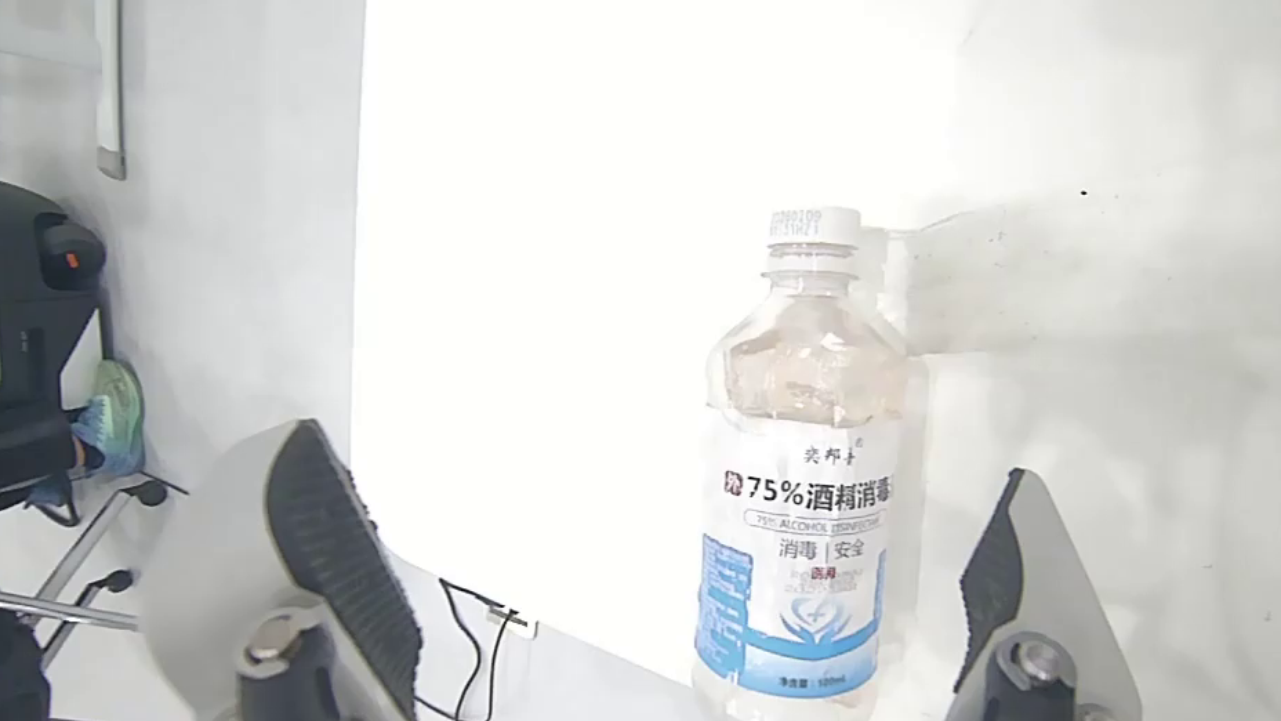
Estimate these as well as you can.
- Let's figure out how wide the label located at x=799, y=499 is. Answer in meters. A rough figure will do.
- Just about 0.06 meters.
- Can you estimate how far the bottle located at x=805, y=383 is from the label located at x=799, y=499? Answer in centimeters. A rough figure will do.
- Around 4 centimeters.
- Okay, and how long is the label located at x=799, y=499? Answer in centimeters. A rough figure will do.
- About 9 centimeters, I think.
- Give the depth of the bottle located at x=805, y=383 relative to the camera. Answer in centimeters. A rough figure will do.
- 20 centimeters, roughly.
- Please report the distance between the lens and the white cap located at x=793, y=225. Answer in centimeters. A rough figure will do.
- It's about 20 centimeters away.
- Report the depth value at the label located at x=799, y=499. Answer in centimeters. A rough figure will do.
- 20 centimeters.
